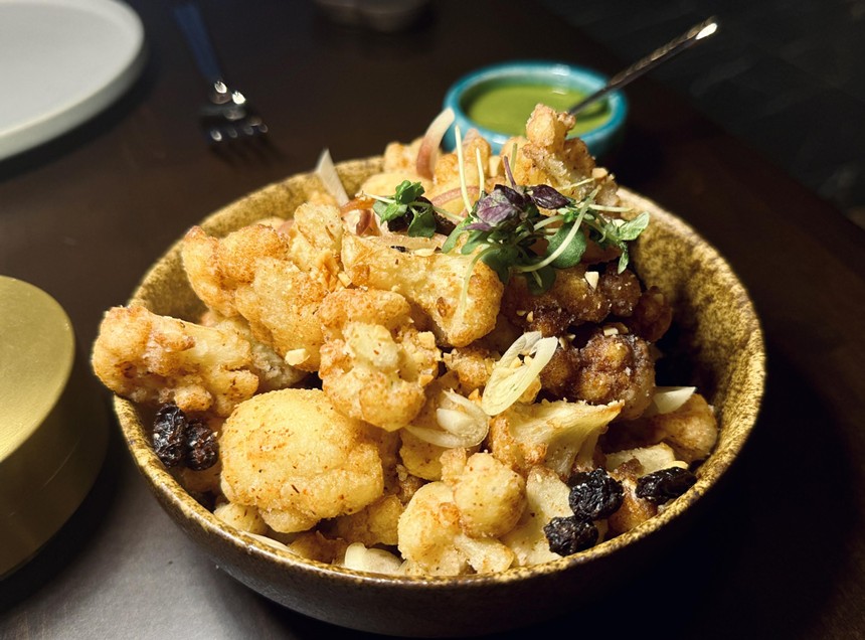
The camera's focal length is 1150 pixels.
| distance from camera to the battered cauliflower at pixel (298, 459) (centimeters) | 28.8 |
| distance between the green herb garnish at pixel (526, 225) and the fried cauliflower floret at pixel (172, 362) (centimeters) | 10.0 |
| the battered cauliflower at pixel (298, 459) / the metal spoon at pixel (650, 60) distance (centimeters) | 21.8 |
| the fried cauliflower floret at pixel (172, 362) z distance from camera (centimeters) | 30.5 |
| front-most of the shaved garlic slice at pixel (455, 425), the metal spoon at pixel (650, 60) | shaved garlic slice |
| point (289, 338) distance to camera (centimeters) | 30.7 |
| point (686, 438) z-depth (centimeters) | 31.4 |
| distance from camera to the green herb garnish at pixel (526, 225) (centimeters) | 30.0 |
